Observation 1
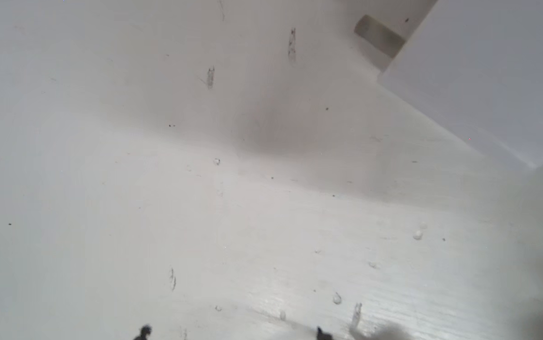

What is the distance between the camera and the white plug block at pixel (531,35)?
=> Roughly 0.091 m.
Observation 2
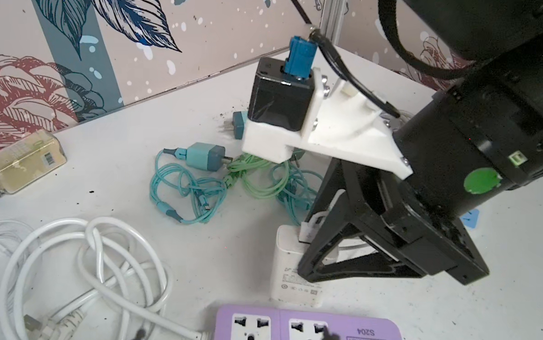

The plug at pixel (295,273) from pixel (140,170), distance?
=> Roughly 0.283 m.
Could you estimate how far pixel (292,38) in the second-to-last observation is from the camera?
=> Roughly 0.135 m.
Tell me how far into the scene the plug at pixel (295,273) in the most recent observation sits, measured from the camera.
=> Roughly 0.245 m.
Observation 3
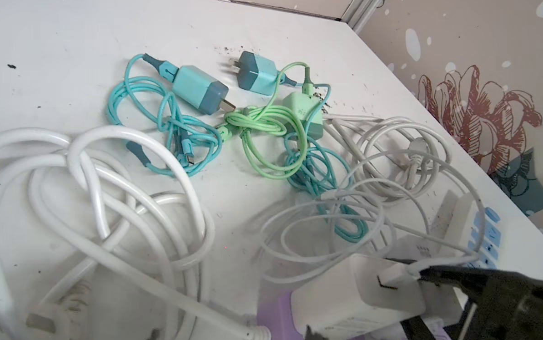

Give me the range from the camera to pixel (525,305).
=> Roughly 0.128 m.
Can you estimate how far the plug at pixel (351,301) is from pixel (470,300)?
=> Roughly 0.053 m.
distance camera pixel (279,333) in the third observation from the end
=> Roughly 0.161 m.
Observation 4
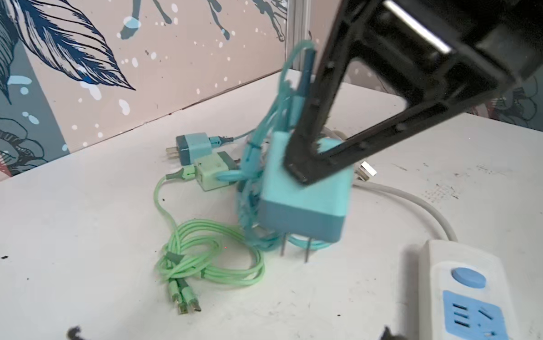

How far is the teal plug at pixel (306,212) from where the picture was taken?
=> Roughly 0.151 m.
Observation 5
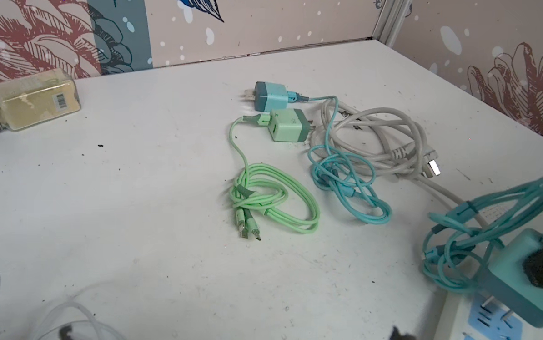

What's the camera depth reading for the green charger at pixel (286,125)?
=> Roughly 0.399 m.
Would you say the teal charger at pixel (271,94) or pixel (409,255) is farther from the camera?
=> The teal charger at pixel (271,94).
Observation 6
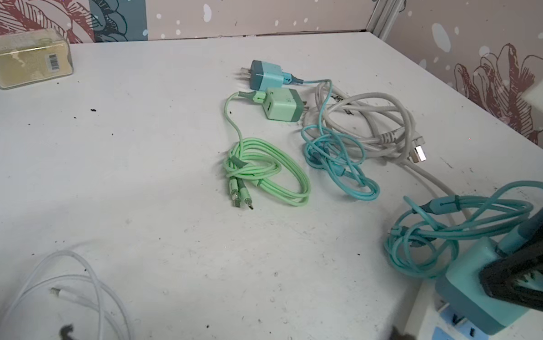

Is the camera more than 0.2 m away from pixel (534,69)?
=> Yep.
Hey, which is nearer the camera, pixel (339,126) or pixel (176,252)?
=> Pixel (176,252).
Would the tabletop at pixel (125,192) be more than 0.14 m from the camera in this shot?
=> Yep.
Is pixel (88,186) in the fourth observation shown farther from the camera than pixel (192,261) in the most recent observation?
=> Yep.
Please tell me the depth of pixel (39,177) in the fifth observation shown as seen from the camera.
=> Roughly 0.292 m.
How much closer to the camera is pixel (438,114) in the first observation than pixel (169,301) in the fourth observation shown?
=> 0.144 m.
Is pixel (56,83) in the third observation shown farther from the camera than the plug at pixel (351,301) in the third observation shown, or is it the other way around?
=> Pixel (56,83) in the third observation shown.
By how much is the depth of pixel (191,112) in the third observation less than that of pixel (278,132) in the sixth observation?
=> 0.101 m.
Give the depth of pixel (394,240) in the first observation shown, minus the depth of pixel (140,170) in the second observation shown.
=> -0.282 m.
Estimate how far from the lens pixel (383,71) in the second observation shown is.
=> Roughly 0.700 m.
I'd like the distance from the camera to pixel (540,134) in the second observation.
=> Roughly 0.155 m.
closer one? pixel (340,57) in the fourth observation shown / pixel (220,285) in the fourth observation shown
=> Pixel (340,57) in the fourth observation shown.
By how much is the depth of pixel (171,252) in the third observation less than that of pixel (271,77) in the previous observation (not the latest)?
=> 0.329 m.
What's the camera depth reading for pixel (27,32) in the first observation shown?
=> Roughly 0.165 m.
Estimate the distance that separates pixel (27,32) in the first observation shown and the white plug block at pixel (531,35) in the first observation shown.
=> Roughly 0.229 m.
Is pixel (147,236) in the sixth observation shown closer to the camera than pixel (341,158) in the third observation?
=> Yep.
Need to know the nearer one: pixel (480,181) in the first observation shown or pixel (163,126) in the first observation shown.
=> Pixel (480,181) in the first observation shown.
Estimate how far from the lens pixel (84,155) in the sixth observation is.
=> Roughly 0.287 m.
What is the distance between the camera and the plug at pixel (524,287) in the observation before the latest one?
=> Roughly 0.227 m.
